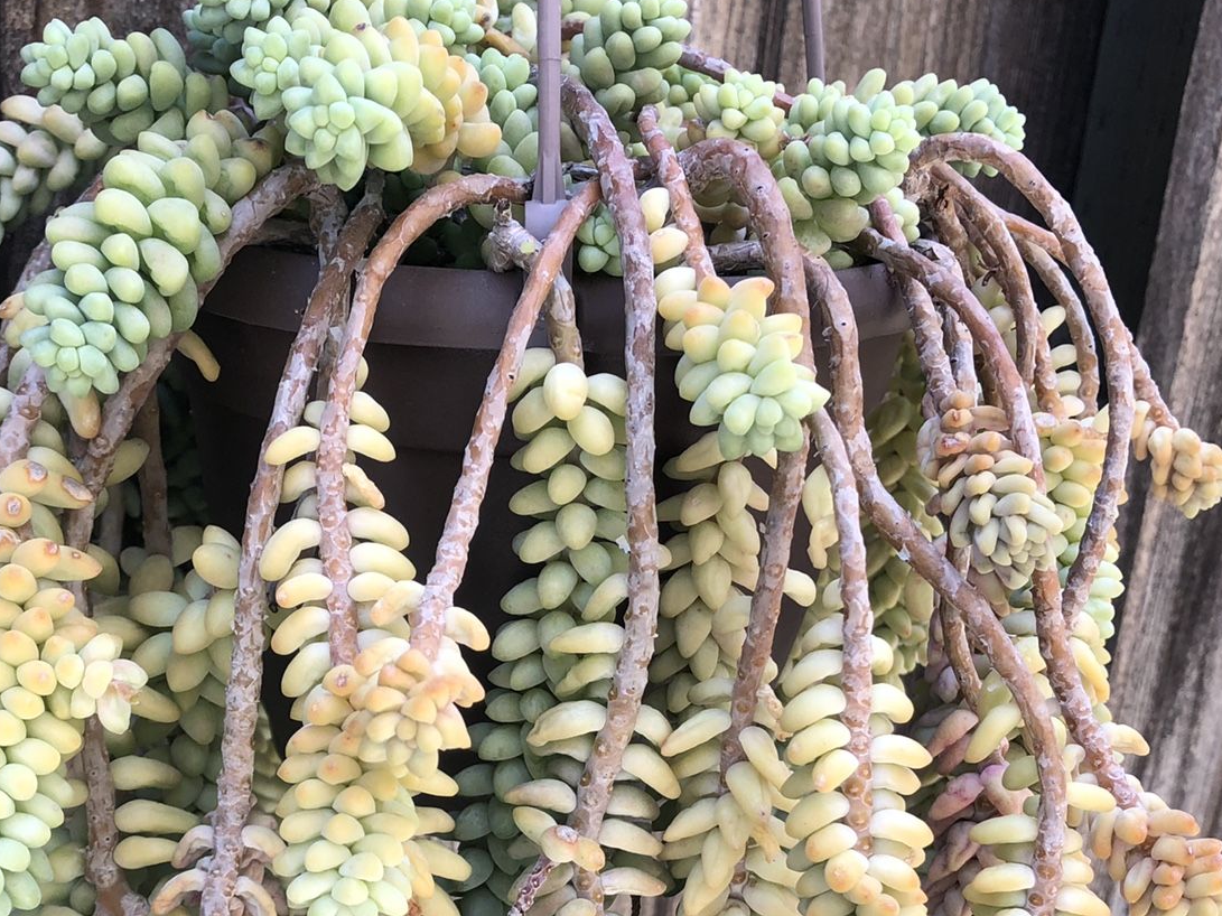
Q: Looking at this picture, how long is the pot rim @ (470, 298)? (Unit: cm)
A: 19.8 centimetres
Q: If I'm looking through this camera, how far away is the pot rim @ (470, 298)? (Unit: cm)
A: 67.9 centimetres
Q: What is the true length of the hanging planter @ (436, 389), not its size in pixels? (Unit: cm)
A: 20.5 centimetres
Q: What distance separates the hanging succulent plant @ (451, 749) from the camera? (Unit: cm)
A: 72.5 centimetres
